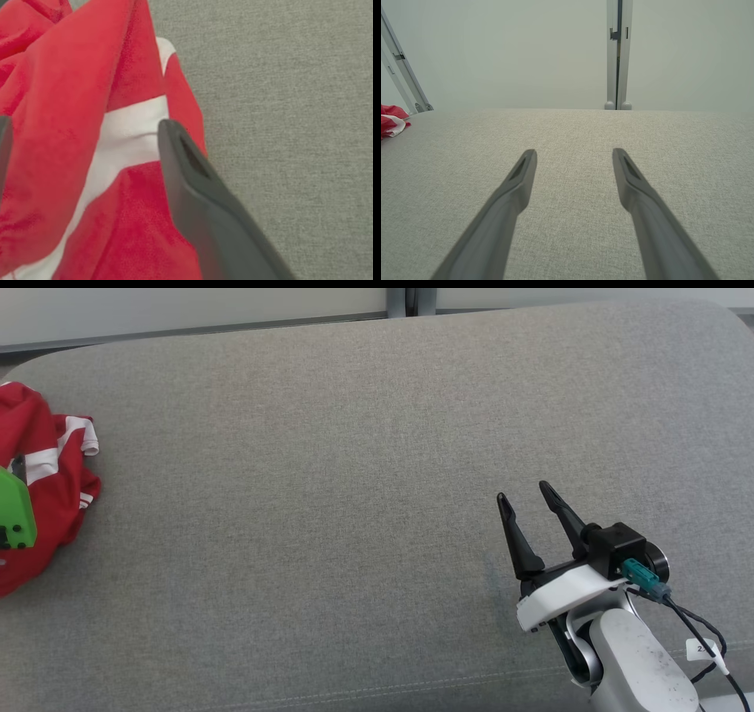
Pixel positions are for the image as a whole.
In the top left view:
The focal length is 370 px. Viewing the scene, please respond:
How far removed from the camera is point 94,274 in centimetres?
14.6

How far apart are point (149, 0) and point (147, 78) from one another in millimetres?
168

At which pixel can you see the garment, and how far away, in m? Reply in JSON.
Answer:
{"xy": [73, 174], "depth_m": 0.111}

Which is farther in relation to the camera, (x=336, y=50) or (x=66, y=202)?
(x=336, y=50)

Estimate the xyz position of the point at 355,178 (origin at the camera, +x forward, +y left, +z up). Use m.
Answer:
(0.231, -0.087, -0.020)

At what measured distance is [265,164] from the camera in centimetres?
23.5

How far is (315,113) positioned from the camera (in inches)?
9.74

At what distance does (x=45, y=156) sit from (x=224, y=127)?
0.505 ft

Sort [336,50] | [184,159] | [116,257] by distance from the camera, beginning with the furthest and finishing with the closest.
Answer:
[336,50] → [116,257] → [184,159]

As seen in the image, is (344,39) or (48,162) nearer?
(48,162)

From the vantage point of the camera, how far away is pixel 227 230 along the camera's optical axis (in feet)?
0.263

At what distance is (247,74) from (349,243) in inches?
4.41

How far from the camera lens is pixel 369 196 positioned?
227 mm

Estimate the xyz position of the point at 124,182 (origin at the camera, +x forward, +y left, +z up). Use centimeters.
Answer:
(15.8, 2.6, -1.9)

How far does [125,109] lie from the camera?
0.491 ft

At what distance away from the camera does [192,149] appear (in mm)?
97

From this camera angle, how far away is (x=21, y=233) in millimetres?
98

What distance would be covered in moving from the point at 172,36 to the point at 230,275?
22.8 cm
